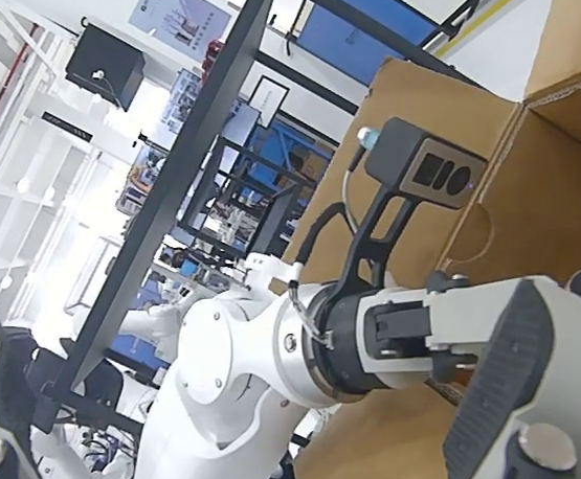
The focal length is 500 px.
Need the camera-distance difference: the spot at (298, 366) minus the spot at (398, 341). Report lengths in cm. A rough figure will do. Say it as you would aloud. six centimetres
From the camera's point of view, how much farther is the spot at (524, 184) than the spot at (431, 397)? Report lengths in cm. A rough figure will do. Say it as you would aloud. nine centimetres
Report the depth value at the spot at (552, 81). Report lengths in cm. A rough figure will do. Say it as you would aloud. thirty-eight centimetres
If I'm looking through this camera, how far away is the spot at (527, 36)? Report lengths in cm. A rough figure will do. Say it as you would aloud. two hundred fifty-four centimetres
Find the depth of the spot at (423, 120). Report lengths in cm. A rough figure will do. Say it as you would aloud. forty-three centimetres
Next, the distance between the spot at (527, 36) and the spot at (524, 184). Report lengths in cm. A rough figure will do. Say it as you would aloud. two hundred fifty centimetres
